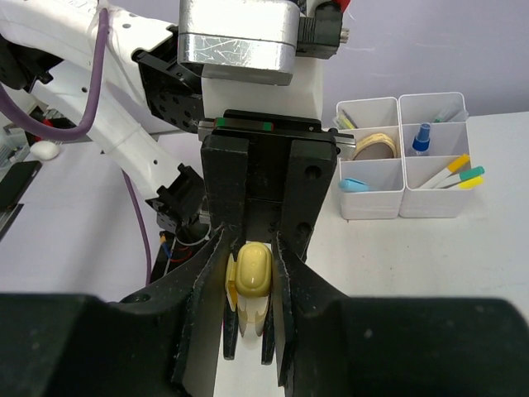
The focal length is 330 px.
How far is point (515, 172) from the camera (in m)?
0.55
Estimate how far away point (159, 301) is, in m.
0.07
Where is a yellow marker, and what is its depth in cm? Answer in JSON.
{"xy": [471, 184], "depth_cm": 45.6}
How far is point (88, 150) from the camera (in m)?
0.82
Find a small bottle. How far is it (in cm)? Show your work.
Location: (421, 141)
Edges: (419, 156), (422, 124)
Apparent size = √((422 - 419)² + (156 - 124)²) = 32 px
Actual size ≈ 4.9 cm
Depth = focal length × actual size / apparent size = 330 × 4.9 / 32 = 50.5 cm
